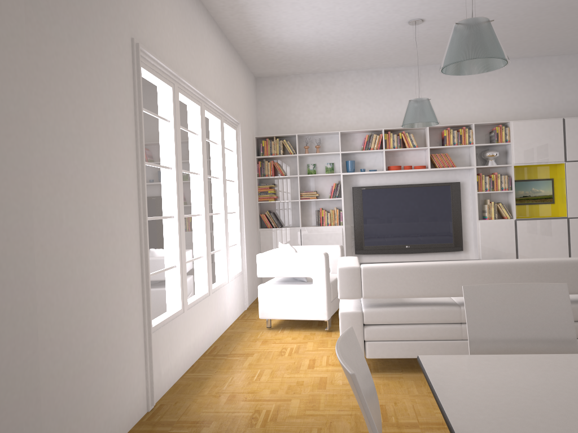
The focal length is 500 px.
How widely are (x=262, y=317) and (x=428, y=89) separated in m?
4.68

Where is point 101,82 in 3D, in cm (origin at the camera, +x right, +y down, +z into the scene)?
(-110, -72, 292)

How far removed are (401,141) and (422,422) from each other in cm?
528

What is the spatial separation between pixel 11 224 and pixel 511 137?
7.19 m

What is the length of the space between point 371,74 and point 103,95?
19.2 feet

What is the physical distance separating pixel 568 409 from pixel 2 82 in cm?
213

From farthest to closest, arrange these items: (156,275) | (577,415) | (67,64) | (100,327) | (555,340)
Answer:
(156,275) → (100,327) → (67,64) → (555,340) → (577,415)

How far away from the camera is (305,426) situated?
304cm

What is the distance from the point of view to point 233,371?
414 centimetres

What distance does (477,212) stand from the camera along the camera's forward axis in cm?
752

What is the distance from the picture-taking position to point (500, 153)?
7743 millimetres

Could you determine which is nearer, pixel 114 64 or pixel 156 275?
pixel 114 64

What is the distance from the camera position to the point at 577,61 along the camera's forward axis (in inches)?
303

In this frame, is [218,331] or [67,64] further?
[218,331]

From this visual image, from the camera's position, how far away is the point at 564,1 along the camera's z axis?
5.59 meters

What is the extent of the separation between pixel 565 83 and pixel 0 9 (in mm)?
8035

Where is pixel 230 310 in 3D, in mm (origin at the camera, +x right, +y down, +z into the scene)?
(-680, 1222, 5822)

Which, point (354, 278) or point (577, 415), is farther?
point (354, 278)

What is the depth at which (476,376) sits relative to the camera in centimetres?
173

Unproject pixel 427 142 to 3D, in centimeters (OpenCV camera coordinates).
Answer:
(212, -98, 770)

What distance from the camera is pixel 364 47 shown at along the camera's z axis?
692cm

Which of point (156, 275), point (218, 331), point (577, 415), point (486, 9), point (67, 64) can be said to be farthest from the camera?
point (486, 9)

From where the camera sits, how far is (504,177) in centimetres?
750
